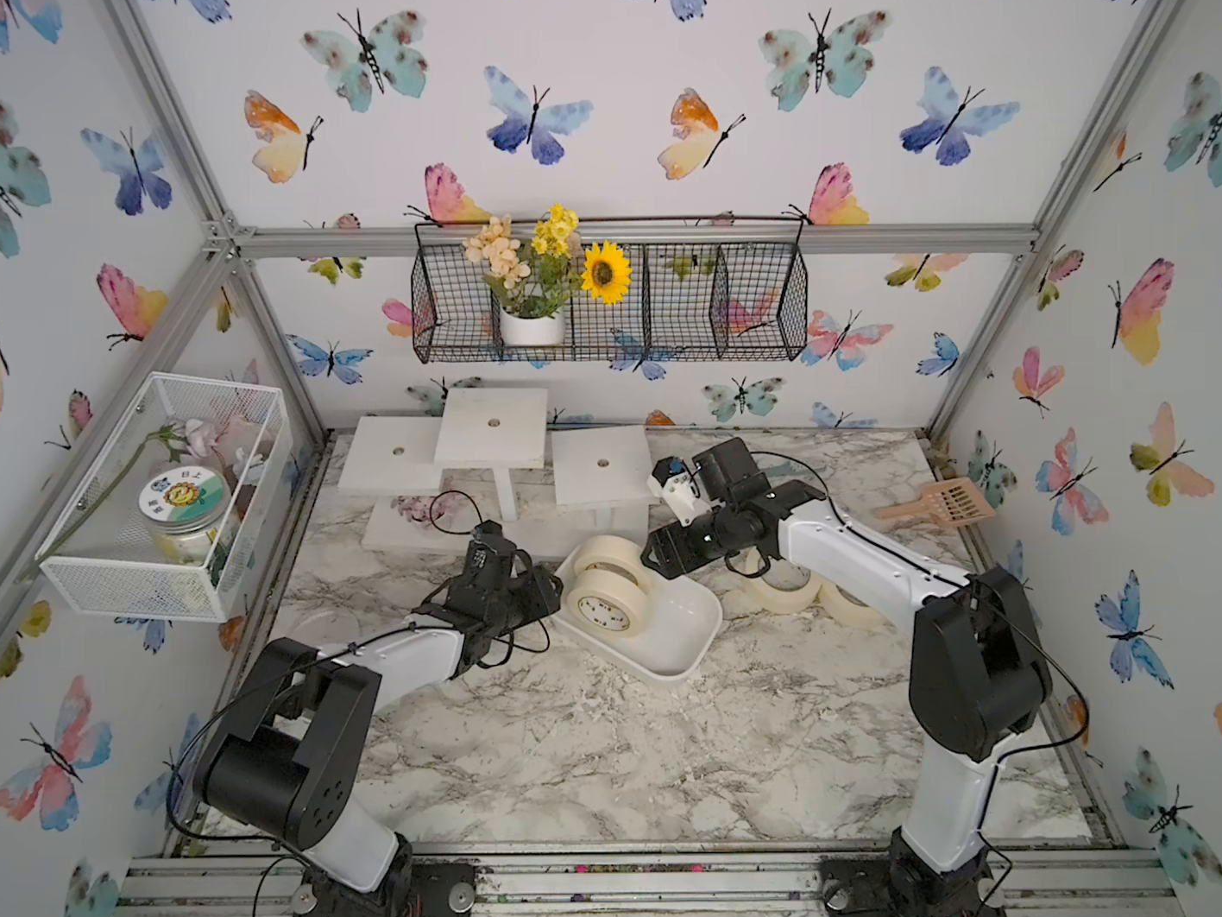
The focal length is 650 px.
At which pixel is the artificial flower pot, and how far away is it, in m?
(532, 296), 0.947 m
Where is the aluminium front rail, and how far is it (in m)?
(163, 897), 0.766 m
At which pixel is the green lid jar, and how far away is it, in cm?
(182, 507), 65.5 cm
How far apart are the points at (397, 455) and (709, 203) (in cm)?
59.0
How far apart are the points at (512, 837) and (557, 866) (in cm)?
6.6
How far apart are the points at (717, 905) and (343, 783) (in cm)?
50.0
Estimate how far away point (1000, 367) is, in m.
1.090
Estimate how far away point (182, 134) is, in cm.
82.8
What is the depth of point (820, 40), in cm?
78.6
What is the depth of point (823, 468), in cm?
117.8
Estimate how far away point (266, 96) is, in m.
0.827
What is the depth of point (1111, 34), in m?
0.770
